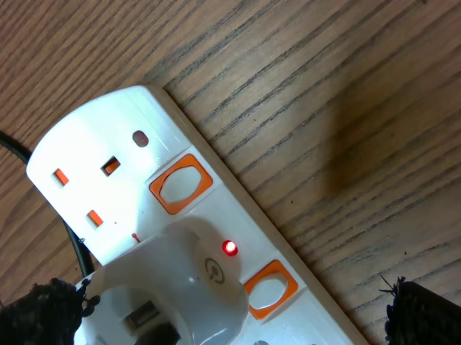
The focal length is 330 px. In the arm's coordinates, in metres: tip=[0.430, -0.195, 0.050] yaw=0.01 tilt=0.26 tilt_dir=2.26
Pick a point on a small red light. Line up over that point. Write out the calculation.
Small red light: pixel (229, 248)
Where the gripper would land: (254, 248)
Offset right in the picture ~ -0.009 m
Offset up in the picture ~ 0.000 m
Picture right, in the arm's axes = (cos(yaw), sin(yaw)) = (cos(0.01), sin(0.01)) = (1.000, 0.010)
Picture up, in the arm's axes = (-sin(yaw), cos(yaw)) = (-0.010, 1.000)
Move = offset right * picture right + offset up * picture up = -0.009 * (1.000, 0.010) + 0.000 * (-0.010, 1.000) = (-0.009, 0.000) m
Goal = tip + move = (0.430, -0.195) + (-0.009, 0.000) = (0.421, -0.195) m
Length of the move = sqrt((-0.009)**2 + 0.000**2) = 0.009 m
Lined up before moving (within 0.02 m)? 0.009 < 0.02, so yes
